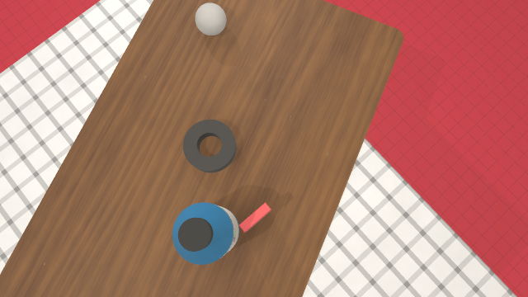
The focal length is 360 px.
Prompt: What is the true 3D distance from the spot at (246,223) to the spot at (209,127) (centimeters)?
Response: 14.0 cm.

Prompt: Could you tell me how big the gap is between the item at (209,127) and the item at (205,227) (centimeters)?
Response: 4.4 cm.

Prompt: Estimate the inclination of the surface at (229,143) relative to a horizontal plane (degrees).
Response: 1°.

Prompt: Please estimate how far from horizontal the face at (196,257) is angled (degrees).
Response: 57°.

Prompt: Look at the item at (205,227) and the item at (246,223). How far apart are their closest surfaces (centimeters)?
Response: 0.4 cm.

